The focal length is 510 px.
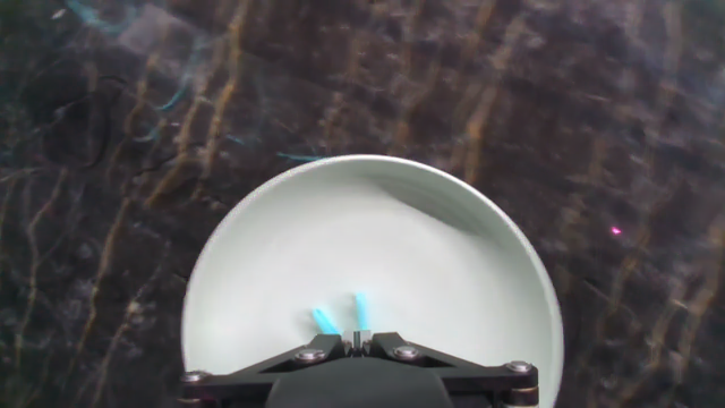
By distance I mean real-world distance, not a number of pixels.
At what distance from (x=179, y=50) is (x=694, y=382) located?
0.348 metres

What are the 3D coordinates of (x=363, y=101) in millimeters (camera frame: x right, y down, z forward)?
(-2, -56, 290)

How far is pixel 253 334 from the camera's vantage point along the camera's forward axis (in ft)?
0.966

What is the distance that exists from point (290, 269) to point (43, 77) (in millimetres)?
179

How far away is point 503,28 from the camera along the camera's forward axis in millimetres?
285

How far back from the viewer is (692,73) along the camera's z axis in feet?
0.924

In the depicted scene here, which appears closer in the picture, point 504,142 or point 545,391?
point 545,391

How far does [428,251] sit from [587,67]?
134mm

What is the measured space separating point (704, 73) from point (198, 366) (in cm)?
31.9

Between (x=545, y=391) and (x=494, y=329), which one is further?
(x=494, y=329)

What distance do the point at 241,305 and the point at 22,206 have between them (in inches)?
5.62

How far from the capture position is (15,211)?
0.300 meters

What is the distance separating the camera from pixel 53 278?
302 mm

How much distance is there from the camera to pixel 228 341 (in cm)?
28.8

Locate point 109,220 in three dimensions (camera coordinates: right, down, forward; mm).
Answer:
(-149, 12, 299)

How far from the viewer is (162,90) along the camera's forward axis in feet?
0.962

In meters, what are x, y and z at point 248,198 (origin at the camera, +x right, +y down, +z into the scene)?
(-0.061, 0.000, 0.264)

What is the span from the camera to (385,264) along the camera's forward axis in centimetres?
29.1

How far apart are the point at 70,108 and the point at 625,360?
348 millimetres

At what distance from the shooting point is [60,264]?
0.302 metres
